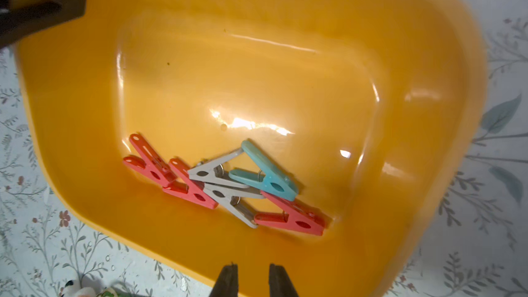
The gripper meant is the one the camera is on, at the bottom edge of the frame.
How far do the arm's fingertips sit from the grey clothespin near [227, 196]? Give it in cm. I estimate 8.9 centimetres.
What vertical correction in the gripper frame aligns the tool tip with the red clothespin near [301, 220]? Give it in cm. The gripper should go 2.5 centimetres down.
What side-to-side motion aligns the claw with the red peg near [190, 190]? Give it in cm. Just about 5.8 centimetres left.
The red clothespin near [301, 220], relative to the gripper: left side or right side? Right, no doubt.
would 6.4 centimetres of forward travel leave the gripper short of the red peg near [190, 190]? yep
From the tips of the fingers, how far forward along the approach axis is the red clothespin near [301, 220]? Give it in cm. Around 6.5 centimetres to go.
